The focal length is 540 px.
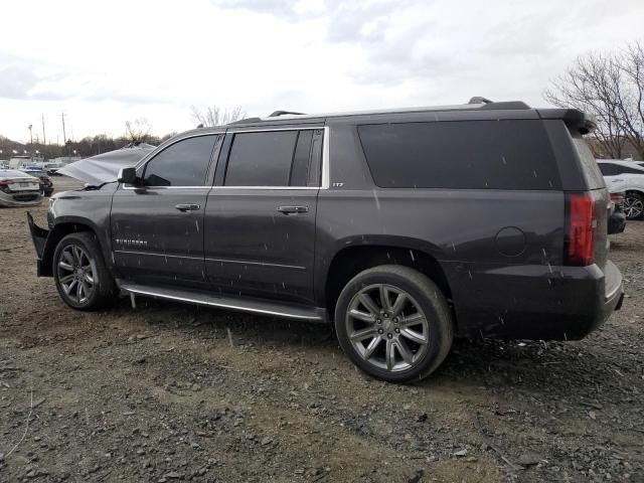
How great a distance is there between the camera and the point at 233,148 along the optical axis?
436 centimetres

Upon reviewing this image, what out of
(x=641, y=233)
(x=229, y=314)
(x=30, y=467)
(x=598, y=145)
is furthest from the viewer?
(x=598, y=145)

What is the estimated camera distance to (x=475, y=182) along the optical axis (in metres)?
3.30

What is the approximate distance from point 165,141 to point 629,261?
6760 mm

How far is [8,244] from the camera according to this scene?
948cm

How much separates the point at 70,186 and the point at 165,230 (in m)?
31.5

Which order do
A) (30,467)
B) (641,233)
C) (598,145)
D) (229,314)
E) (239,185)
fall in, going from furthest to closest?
(598,145)
(641,233)
(229,314)
(239,185)
(30,467)

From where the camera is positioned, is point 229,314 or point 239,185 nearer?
point 239,185

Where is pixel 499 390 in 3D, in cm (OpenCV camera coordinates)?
(115, 97, 352)

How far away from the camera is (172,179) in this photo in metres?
4.64

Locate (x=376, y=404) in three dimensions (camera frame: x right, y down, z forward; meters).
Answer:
(0.34, 1.00, 3.34)

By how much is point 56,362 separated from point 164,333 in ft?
2.90

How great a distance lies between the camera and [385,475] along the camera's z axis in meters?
2.60

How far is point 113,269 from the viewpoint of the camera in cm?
491

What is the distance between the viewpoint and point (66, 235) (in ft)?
17.2

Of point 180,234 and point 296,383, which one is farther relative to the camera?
point 180,234

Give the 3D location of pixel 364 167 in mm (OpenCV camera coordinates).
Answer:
(291, -503, 3699)

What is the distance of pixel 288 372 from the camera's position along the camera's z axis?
3.80 m

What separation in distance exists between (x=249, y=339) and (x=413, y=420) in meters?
1.75

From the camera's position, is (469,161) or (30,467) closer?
(30,467)

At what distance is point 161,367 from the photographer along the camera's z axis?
12.7ft

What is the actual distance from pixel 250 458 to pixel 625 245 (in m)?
8.97

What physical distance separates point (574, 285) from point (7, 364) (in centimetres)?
381
